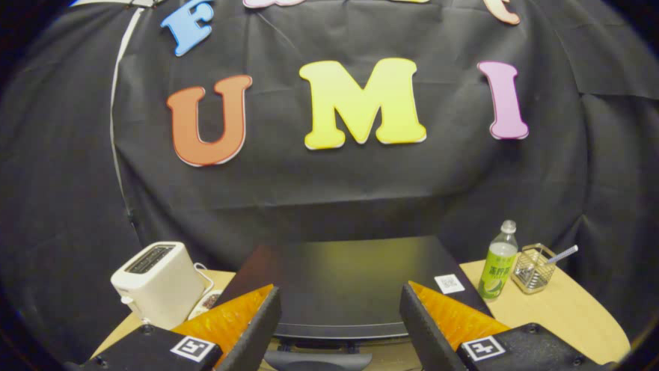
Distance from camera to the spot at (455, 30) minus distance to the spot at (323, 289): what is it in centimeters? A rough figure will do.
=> 29
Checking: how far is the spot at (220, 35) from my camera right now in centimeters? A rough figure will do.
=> 62
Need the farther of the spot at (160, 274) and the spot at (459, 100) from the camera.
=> spot at (459, 100)
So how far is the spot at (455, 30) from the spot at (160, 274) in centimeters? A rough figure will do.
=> 113
